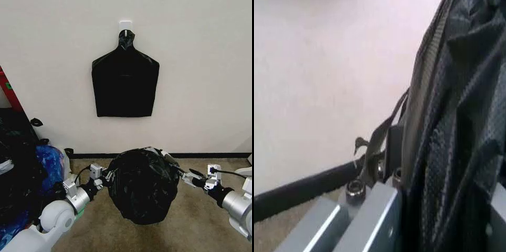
depth of the spot at pixel (x=299, y=175): 0.533 m
depth to the spot at pixel (x=293, y=53): 0.407 m
estimated depth of the spot at pixel (x=394, y=17): 0.506 m
closer to viewer the spot at pixel (x=457, y=156) vs the spot at pixel (x=305, y=111): the spot at pixel (x=457, y=156)
the spot at pixel (x=308, y=134)-to-spot at pixel (x=407, y=74) depth gap: 0.112 m
